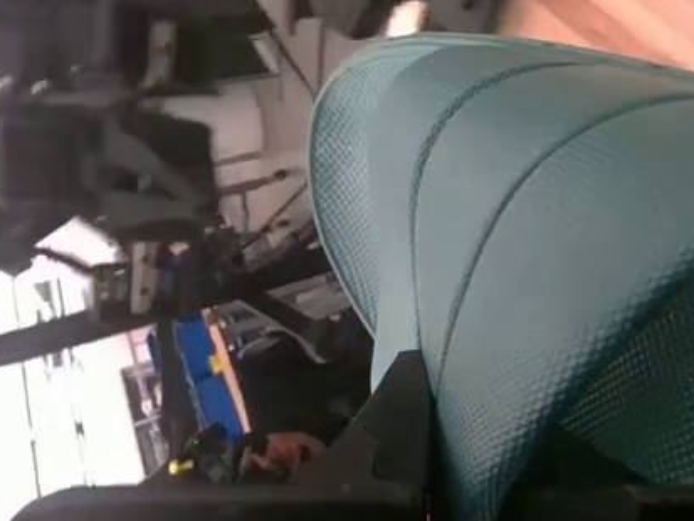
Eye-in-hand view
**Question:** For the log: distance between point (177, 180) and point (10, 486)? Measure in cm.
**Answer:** 333.5 centimeters

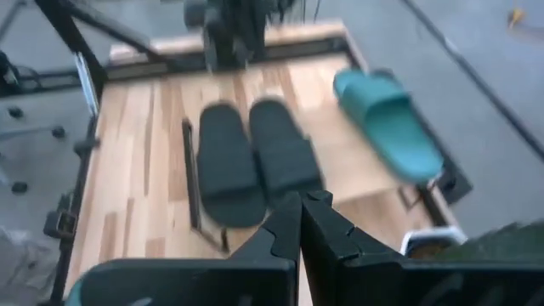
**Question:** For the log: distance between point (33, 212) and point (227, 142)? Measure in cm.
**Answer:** 161.5 centimeters

